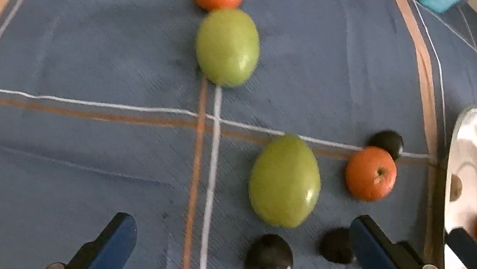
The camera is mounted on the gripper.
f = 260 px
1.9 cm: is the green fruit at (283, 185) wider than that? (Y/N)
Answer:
Y.
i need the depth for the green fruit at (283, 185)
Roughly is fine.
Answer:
13 cm.
